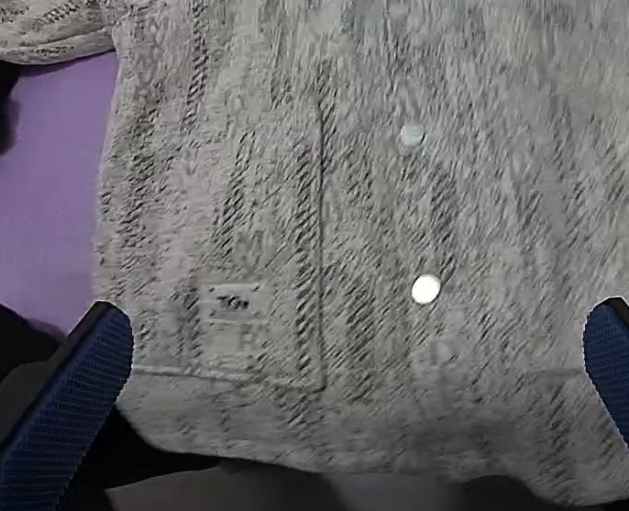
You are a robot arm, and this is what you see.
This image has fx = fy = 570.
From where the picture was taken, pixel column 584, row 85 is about 356 mm away.
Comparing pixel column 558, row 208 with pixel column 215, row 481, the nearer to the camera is pixel column 558, row 208.
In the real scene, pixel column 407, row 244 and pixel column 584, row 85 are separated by 173 mm, point to point.
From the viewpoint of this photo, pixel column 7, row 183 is 514 mm away.
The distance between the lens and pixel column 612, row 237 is 325 mm.
